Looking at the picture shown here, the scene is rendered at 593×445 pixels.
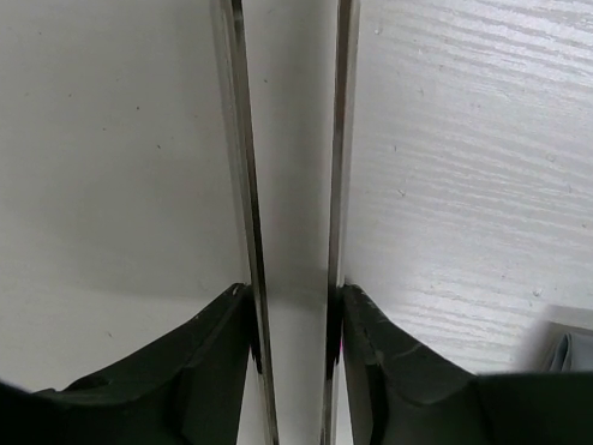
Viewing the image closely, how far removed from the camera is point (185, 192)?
0.472 feet

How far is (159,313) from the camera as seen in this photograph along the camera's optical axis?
0.520 feet

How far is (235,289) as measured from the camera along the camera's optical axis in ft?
0.457

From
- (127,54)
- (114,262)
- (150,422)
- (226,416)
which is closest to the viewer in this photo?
(150,422)

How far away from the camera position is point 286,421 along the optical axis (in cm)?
16.9

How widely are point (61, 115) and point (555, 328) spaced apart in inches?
6.54

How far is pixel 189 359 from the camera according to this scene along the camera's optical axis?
8.7 centimetres

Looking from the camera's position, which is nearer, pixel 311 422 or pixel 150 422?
pixel 150 422

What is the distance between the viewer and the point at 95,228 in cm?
15.0

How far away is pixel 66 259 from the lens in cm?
15.5

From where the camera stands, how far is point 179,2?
12.7cm

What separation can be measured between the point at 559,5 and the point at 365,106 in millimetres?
55

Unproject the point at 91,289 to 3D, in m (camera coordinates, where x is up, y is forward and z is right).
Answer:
(-0.023, 0.158, -0.068)

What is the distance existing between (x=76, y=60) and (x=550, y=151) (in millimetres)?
136

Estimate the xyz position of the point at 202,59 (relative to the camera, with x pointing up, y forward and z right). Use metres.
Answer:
(0.045, 0.131, -0.026)

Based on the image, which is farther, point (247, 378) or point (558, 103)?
point (247, 378)

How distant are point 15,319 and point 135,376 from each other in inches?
4.39

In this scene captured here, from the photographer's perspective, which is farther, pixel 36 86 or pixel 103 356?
pixel 103 356

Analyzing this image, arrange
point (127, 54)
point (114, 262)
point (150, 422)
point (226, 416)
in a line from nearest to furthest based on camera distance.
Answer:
point (150, 422) → point (226, 416) → point (127, 54) → point (114, 262)

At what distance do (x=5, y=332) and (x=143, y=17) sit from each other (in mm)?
118

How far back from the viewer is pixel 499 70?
0.125 meters

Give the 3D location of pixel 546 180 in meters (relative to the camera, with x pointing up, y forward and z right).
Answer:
(0.012, 0.133, 0.072)

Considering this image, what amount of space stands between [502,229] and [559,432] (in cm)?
11.9
